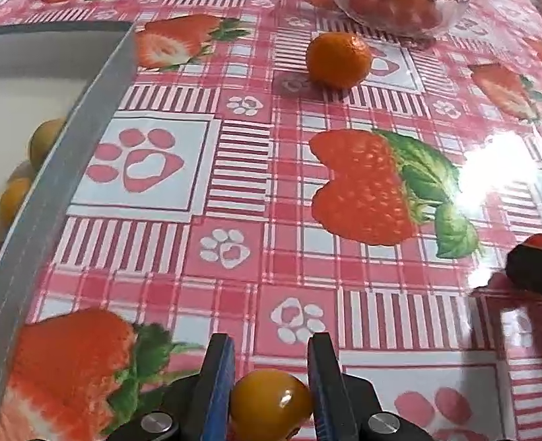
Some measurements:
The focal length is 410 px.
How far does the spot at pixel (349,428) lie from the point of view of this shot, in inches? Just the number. 2.9
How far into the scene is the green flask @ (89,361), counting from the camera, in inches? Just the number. No green flask in view
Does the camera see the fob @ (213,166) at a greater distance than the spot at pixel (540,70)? No fob visible
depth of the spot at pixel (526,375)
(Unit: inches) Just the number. 5.4
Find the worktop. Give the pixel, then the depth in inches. (268,159), 7.6 inches
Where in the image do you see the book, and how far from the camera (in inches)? Book not found
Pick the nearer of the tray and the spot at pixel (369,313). tray
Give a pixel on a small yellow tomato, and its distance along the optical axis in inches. (269,417), 3.8 inches
